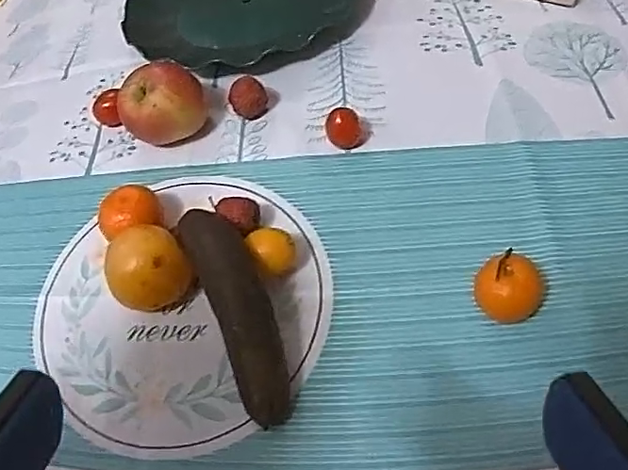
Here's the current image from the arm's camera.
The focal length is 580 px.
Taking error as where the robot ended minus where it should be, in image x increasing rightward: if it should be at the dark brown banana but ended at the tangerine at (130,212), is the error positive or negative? negative
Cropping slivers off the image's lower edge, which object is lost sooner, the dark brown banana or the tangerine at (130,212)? the dark brown banana
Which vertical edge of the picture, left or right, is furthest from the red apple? right
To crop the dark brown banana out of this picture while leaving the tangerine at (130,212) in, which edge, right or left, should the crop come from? right
